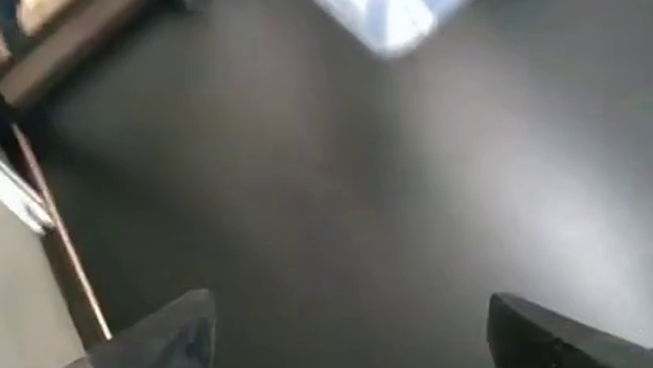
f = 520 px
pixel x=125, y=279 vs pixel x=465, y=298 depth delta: 7.9 centimeters
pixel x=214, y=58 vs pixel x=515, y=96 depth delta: 9.0 centimeters
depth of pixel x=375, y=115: 38.0 centimeters
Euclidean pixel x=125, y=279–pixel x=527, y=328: 36.6 centimeters
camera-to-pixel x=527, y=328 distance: 9.1 centimeters
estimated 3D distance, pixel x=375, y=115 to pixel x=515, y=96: 9.4 centimeters
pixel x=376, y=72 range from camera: 39.1 centimeters
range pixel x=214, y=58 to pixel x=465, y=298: 28.2 centimeters
